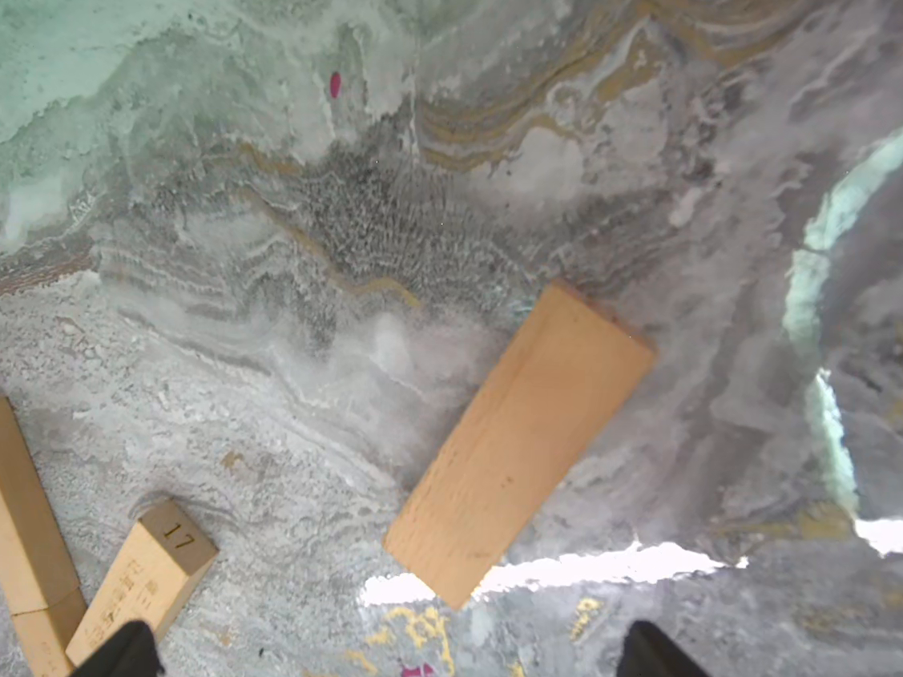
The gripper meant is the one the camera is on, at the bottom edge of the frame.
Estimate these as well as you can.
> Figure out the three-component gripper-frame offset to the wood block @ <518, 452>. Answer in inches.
right by 1.2, up by 0.6, forward by 1.3
